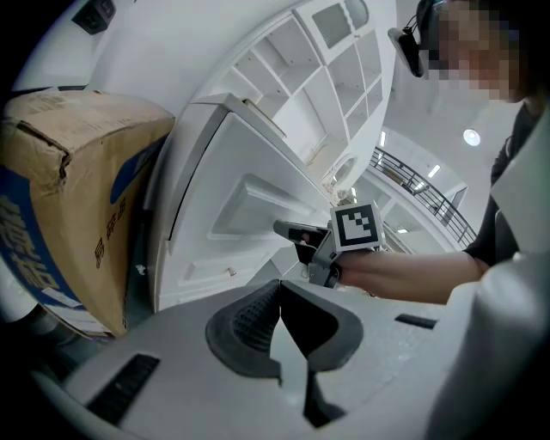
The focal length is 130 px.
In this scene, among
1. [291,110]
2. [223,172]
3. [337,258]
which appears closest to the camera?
[223,172]

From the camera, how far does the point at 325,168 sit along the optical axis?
102.2 centimetres

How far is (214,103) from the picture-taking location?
0.411 ft

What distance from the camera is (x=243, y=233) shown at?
10.27 inches

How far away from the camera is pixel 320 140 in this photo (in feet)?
3.48

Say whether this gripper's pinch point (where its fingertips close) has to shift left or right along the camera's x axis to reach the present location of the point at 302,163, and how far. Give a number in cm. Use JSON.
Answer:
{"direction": "right", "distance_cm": 4.4}

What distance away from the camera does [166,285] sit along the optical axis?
0.785 feet

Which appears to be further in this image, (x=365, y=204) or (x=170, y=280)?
(x=170, y=280)

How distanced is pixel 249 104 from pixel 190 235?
28.1 cm

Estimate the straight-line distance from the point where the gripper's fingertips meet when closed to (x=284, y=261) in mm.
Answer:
1102

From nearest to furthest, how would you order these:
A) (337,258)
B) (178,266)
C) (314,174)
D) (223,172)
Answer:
(223,172)
(337,258)
(178,266)
(314,174)

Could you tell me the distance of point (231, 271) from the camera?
1.218 feet

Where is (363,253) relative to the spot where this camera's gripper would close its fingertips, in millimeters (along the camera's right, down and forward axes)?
(117, -1, 53)

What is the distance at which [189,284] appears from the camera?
294 mm

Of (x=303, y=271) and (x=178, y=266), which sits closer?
(x=178, y=266)

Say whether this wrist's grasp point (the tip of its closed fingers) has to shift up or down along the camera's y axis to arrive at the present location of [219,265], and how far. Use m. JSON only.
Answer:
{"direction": "down", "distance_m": 0.076}

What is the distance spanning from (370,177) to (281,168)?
14.999ft

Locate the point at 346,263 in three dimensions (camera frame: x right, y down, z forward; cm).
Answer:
(10.5, 6.9, 17.3)

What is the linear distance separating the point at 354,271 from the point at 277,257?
1.06 m

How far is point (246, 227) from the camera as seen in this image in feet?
0.81

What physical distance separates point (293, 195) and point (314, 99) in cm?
88.5

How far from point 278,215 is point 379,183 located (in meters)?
4.52

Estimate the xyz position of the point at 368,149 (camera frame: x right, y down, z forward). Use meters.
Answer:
(1.551, -1.146, 1.766)

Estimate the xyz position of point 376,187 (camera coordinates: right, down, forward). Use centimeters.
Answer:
(318.1, -92.6, 344.4)

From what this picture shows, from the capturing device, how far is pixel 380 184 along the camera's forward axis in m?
3.31

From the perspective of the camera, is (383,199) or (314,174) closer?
(314,174)

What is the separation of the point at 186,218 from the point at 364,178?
15.375 ft
